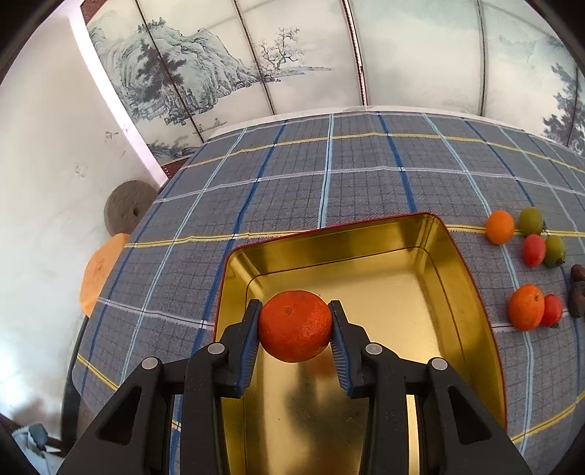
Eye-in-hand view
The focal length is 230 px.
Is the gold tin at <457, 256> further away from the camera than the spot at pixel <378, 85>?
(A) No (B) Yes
A
